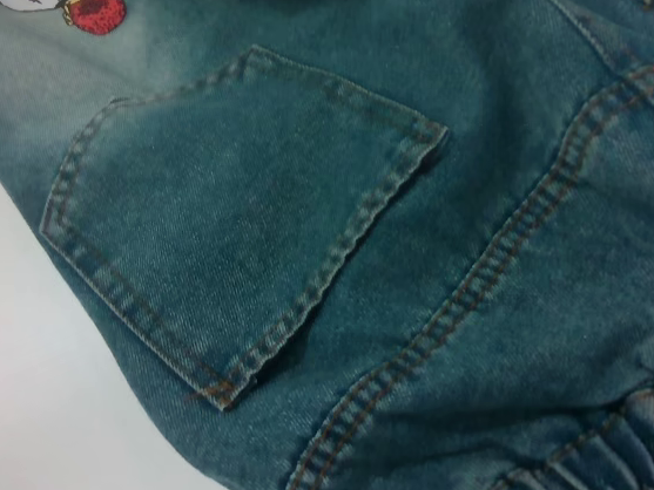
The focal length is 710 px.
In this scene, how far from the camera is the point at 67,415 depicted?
260 millimetres

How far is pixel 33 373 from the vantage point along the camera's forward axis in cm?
26.9

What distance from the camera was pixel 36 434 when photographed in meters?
0.261

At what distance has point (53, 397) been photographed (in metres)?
0.264

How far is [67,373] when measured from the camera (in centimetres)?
26.5

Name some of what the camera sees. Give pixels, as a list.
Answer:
- gathered waistband [597, 454]
- back pocket [244, 206]

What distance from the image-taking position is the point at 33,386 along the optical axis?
0.268 meters

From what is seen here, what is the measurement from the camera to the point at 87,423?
0.841 ft

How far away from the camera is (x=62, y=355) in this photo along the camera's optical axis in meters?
0.268

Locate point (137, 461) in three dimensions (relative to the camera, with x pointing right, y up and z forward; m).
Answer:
(-0.065, -0.074, 0.246)
